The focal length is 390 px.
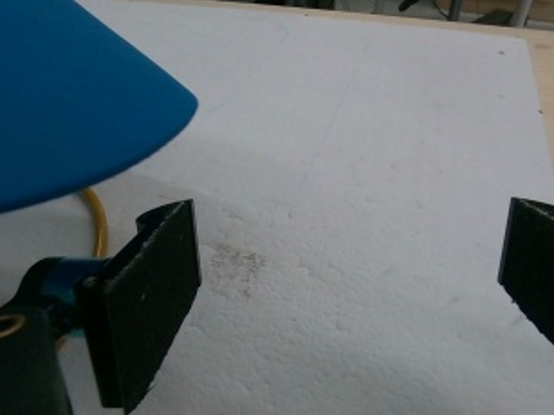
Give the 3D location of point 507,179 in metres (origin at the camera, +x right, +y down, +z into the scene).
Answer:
(0.117, -0.014, 0.190)

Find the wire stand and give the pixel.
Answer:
(96, 224)

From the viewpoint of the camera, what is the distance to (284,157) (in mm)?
214

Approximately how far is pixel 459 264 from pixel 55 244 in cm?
17.4

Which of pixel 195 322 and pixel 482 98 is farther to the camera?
pixel 482 98

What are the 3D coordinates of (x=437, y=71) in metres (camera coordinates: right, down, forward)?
(0.117, -0.100, 0.276)

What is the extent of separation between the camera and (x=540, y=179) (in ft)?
0.618

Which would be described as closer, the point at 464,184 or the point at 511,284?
the point at 511,284

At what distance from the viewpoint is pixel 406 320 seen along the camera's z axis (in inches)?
5.52

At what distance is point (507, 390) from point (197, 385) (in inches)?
3.94

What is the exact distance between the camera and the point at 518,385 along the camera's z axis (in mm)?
121

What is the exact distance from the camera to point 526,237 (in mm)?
88

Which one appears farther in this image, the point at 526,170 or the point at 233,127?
the point at 233,127

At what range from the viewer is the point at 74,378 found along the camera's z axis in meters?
0.118

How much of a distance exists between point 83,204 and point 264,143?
3.82 inches

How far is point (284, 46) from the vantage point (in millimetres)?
323

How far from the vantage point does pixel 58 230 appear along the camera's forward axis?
0.610 feet

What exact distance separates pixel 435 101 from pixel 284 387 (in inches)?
7.93
